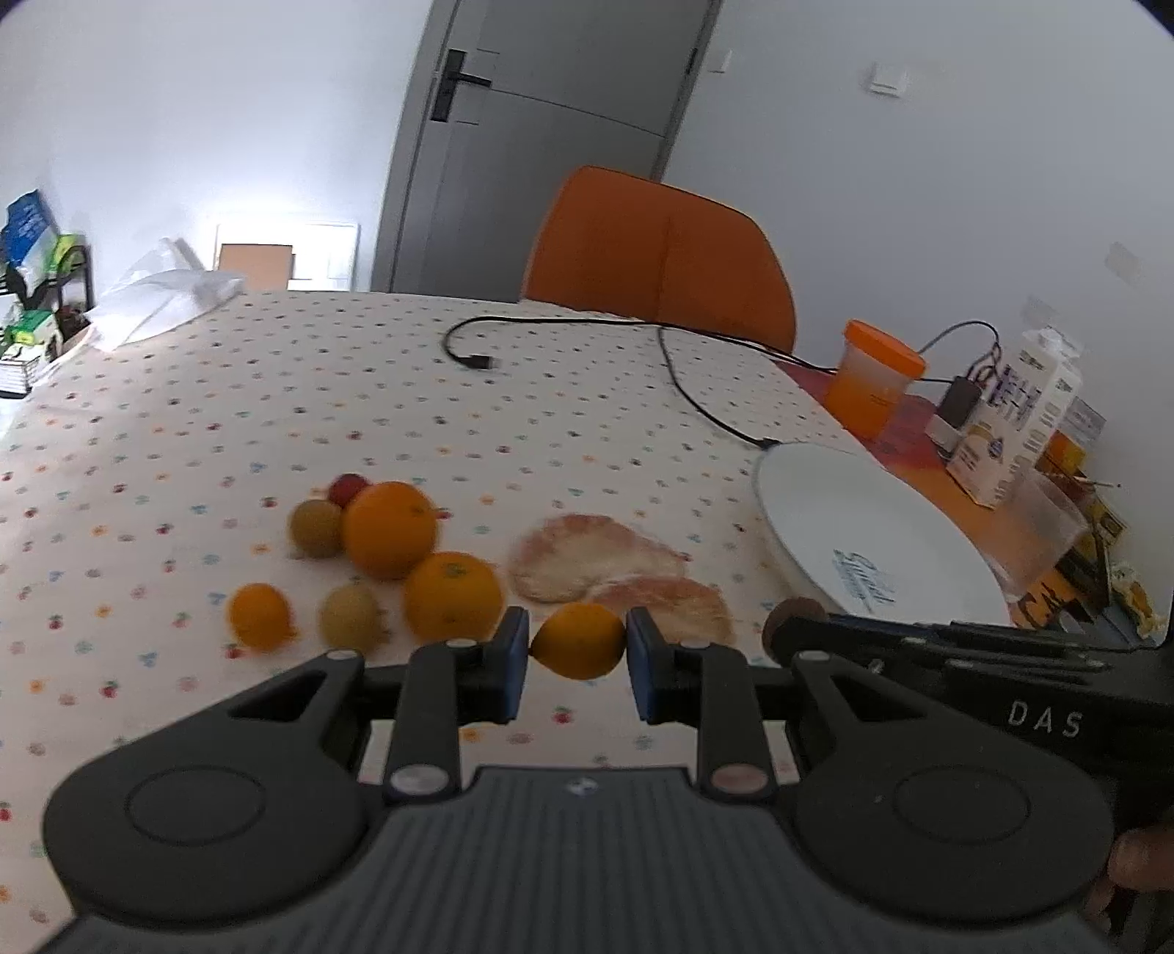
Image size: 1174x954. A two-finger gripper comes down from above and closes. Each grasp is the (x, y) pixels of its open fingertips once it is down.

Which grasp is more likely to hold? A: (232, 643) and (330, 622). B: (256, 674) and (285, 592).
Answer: B

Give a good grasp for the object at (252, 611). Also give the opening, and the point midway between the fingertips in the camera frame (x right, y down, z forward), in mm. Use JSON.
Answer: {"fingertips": [[243, 702], [280, 567]], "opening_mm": 67, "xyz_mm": [-123, 54, 180]}

